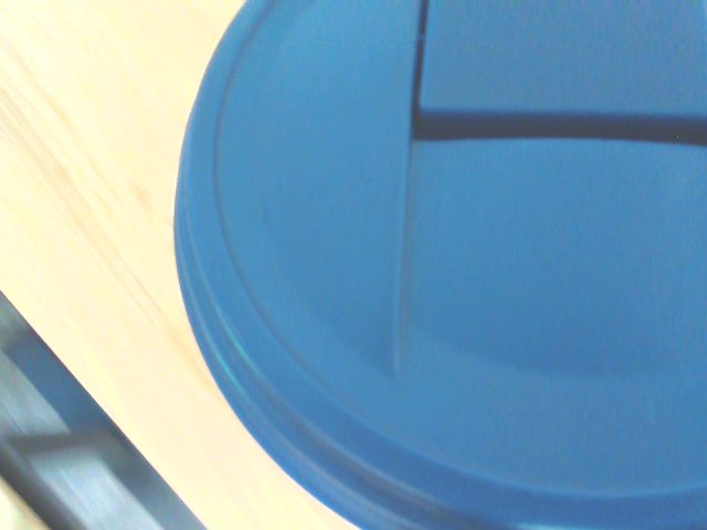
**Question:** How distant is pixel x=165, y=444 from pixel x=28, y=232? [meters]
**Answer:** 0.152 meters

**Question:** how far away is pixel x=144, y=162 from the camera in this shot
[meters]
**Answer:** 0.411 meters

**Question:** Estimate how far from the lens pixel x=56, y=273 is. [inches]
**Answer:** 15.8 inches

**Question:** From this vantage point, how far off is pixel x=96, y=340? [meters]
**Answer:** 0.396 meters

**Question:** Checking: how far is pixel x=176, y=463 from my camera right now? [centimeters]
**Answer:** 38.8 centimeters

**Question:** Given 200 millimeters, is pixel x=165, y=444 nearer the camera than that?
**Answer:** no

